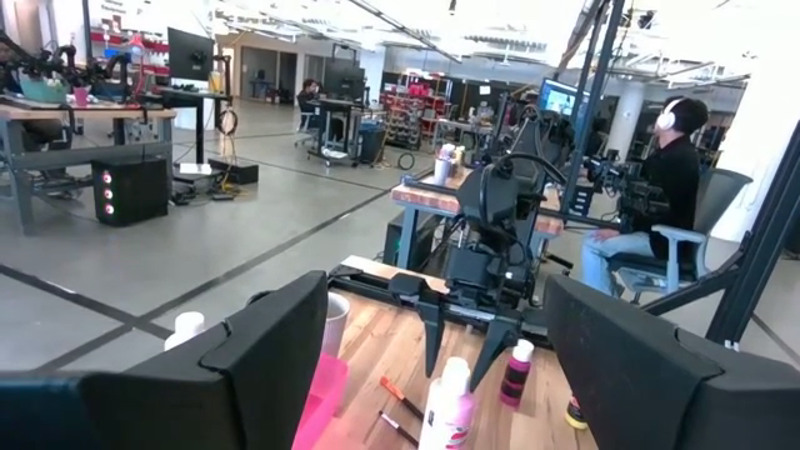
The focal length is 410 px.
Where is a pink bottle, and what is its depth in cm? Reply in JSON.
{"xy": [451, 404], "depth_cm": 41.5}
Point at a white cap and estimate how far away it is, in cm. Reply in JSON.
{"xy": [190, 323], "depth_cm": 42.9}
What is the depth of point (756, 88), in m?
3.732
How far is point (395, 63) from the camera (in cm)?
542.9
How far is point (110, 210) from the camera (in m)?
3.156
